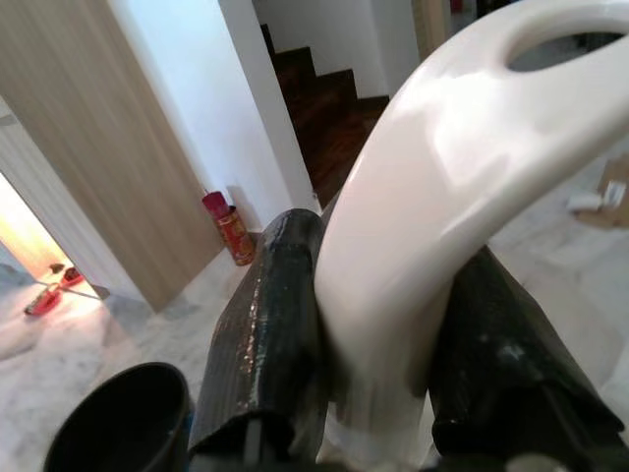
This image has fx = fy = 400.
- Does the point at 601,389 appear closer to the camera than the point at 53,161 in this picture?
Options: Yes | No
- Yes
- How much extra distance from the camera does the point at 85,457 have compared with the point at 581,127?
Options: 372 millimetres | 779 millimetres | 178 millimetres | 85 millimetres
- 779 millimetres
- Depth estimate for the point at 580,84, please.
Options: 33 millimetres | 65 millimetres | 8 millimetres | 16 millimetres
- 65 millimetres
